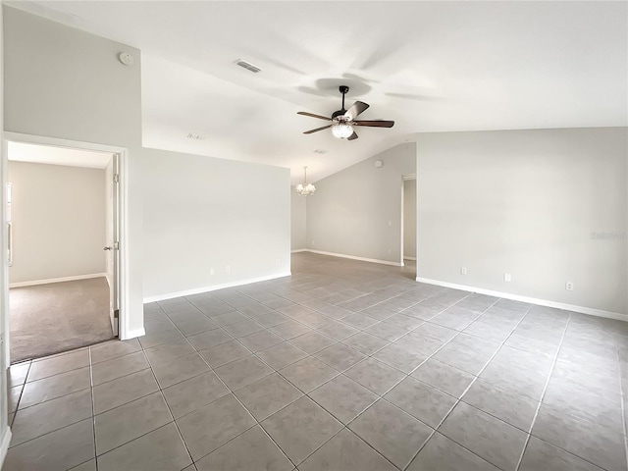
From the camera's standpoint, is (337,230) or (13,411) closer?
(13,411)

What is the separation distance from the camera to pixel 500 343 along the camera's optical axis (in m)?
3.05

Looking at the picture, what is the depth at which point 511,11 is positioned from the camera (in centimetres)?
200

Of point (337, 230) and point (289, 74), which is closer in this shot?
point (289, 74)

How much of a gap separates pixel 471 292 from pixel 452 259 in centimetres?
70

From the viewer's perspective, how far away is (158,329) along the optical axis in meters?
3.36

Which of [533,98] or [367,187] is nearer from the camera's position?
[533,98]

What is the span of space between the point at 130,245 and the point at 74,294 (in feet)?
9.88

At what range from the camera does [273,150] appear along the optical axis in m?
6.49

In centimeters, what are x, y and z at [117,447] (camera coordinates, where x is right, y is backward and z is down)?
(-120, -164, 130)

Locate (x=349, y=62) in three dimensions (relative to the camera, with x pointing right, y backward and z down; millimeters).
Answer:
(410, -3068, -1983)

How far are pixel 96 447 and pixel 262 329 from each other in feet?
6.16

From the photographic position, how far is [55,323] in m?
3.57

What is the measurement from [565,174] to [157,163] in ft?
21.1

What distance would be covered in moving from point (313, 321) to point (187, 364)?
162cm

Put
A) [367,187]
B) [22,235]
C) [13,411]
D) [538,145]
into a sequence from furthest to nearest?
[367,187] → [22,235] → [538,145] → [13,411]

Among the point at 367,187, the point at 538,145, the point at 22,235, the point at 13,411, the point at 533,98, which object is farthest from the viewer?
the point at 367,187

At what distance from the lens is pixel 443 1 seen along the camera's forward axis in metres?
2.00

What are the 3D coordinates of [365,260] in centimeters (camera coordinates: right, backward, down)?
(163, -846, 79)

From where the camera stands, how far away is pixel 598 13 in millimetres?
1908

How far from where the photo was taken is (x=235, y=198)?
537cm

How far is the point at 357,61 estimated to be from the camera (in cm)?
303

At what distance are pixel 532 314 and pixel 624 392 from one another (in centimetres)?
185
